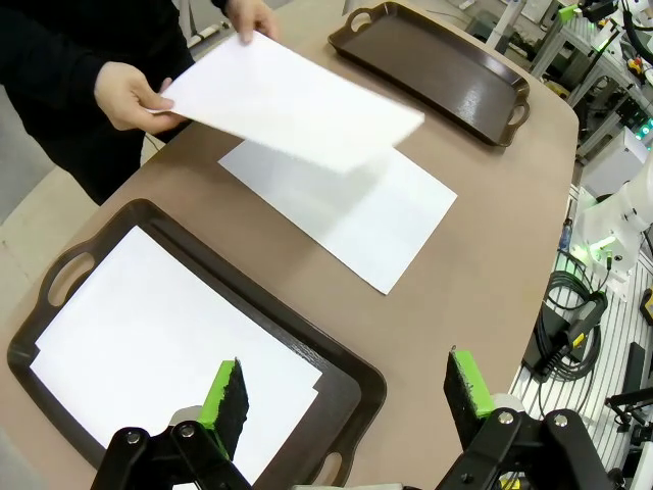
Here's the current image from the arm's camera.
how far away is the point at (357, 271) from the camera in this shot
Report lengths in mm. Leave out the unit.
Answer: 470
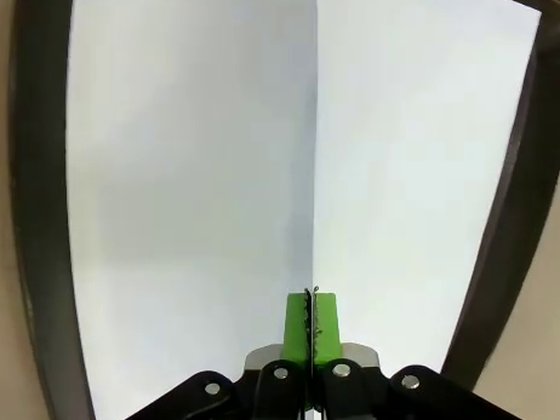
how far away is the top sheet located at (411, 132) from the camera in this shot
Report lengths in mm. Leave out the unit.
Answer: 216
